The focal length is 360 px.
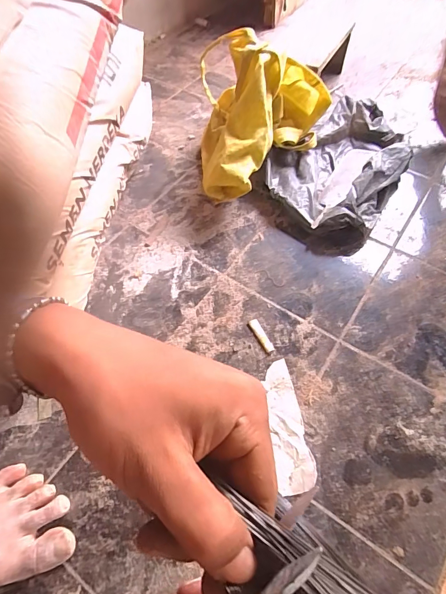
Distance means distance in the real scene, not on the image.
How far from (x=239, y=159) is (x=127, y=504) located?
516 millimetres

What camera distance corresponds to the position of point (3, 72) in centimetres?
28.1

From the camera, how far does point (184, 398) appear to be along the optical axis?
15.1cm

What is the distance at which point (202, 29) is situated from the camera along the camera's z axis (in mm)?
1069

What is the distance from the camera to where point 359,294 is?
557mm

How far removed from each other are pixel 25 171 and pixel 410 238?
0.574m

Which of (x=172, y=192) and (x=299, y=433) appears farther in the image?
(x=172, y=192)

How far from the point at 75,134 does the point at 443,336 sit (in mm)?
524

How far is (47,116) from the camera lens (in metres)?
0.309

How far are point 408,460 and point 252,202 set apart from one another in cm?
47.0

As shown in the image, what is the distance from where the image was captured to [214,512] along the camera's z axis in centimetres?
13.3

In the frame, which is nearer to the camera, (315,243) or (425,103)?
(315,243)

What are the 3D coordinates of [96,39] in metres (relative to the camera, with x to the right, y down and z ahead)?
(-0.135, -0.275, 0.389)

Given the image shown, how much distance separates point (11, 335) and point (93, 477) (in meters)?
0.342

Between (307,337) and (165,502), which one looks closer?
(165,502)

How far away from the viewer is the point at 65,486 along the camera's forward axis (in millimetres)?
423

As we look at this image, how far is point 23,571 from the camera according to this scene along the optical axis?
1.195ft

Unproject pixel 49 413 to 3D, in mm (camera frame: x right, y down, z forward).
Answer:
(-223, 150, 468)

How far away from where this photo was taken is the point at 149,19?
0.998m

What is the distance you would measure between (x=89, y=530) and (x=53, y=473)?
78 millimetres

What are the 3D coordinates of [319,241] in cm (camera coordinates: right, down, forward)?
(16.3, -9.2, 61.1)

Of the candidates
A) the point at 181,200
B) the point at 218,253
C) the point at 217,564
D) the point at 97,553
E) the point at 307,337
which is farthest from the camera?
the point at 181,200

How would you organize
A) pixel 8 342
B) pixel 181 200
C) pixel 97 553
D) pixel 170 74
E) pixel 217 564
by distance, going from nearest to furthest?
pixel 217 564 < pixel 8 342 < pixel 97 553 < pixel 181 200 < pixel 170 74
